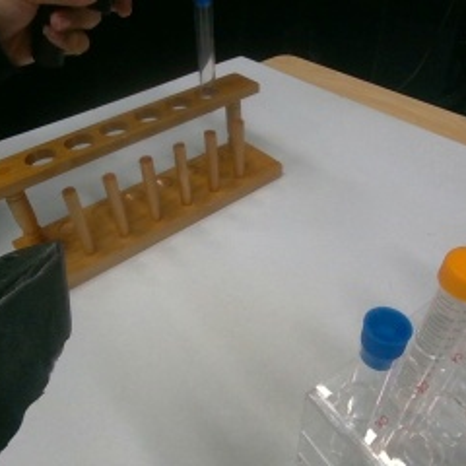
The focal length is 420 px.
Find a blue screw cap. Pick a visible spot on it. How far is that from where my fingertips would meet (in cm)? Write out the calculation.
Where the fingertips would meet: at (263, 257), depth ≈ 11.2 cm
Blue screw cap: at (387, 325), depth ≈ 14.6 cm
Forward = object depth - fingertip depth = 14.6 - 11.2 = 3.4 cm
Right of the fingertips ≈ 4.6 cm
Down from the fingertips ≈ 2.6 cm
Total distance = sqrt(forward^2 + right^2 + down^2) = sqrt(3.4^2 + 4.6^2 + 2.6^2) = 6.3 cm
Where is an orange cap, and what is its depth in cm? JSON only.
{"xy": [463, 276], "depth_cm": 15.6}
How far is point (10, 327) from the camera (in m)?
0.066
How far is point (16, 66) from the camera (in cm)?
34.4
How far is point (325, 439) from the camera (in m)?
0.183
